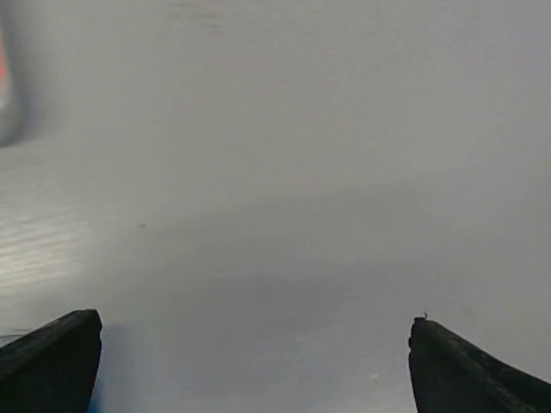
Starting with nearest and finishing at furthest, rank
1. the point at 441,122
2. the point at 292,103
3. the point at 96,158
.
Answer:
the point at 96,158 < the point at 292,103 < the point at 441,122

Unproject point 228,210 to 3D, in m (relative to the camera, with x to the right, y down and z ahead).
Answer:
(-0.025, 0.003, 0.305)

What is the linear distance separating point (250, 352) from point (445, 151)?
16.6 cm

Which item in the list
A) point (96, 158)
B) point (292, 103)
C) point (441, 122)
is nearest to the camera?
point (96, 158)

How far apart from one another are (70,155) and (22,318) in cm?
8.3

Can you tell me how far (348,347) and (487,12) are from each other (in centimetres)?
22.3

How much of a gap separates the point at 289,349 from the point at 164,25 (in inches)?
7.26

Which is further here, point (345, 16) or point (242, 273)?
point (345, 16)

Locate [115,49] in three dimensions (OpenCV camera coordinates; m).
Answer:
(-0.081, -0.079, 0.298)

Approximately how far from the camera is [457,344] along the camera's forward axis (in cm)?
11.7

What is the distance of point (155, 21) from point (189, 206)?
9.7 cm

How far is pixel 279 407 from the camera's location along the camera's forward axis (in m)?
0.30

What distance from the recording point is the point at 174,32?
30.7cm

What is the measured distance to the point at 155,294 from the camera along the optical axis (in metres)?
0.29

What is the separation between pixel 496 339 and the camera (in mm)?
343

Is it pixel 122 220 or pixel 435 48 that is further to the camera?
pixel 435 48

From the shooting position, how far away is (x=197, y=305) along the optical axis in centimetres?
29.6

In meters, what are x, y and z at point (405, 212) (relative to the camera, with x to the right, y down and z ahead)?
(0.076, 0.004, 0.334)

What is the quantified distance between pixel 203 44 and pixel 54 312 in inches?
6.24

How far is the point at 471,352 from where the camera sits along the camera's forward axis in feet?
0.37

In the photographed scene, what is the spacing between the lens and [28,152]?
0.920 feet

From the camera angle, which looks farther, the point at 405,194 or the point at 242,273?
the point at 405,194

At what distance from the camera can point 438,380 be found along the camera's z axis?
117 millimetres
